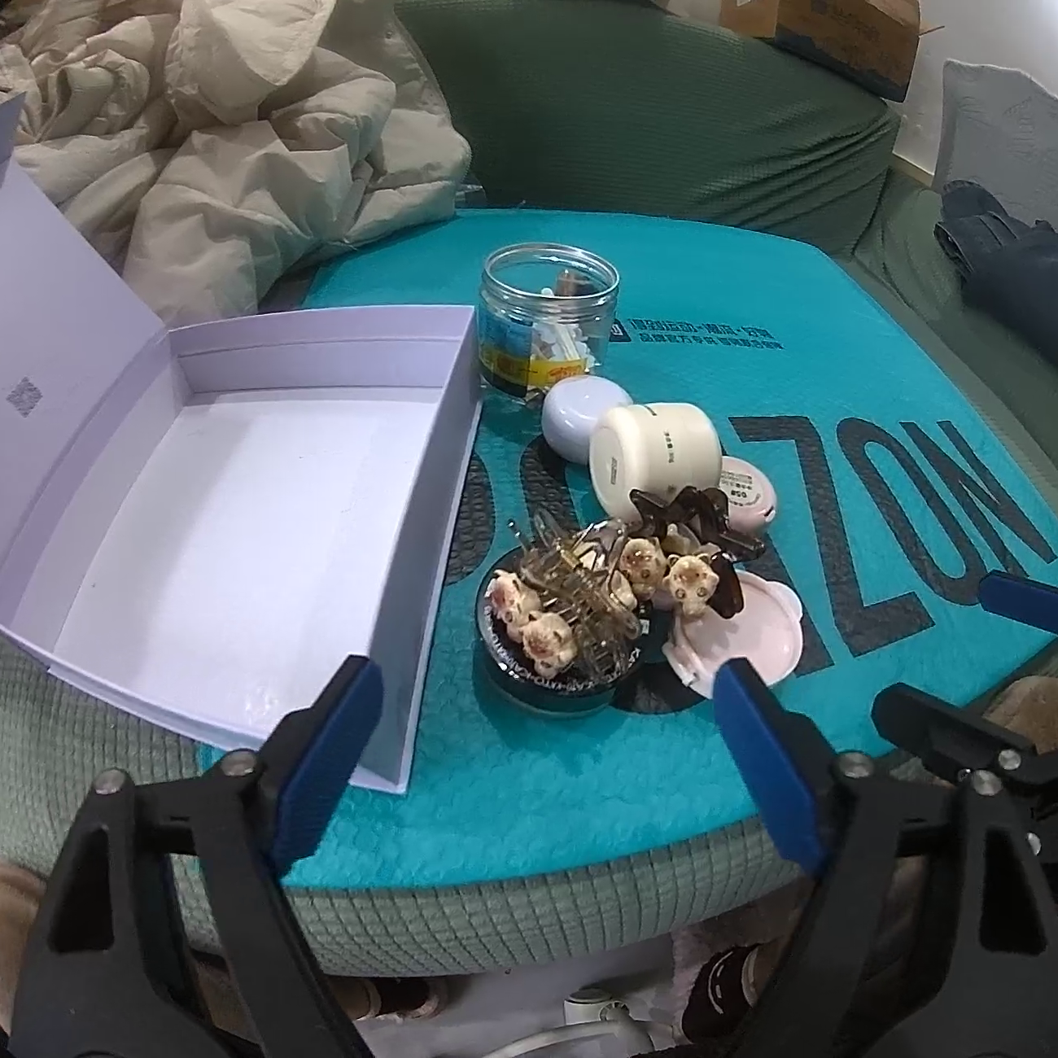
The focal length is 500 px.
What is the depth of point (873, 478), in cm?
28.9
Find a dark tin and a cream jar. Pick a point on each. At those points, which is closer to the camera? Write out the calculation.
Dark tin: at (548, 696), depth ~ 15.9 cm
Cream jar: at (654, 455), depth ~ 19.8 cm
Compare the depths: 15.9 < 19.8
Closer to the camera: dark tin
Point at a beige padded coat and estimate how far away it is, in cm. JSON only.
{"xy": [238, 155], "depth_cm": 25.7}
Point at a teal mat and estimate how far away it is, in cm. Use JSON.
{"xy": [849, 406], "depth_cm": 33.7}
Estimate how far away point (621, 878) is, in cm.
15.4
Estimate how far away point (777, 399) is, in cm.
32.7
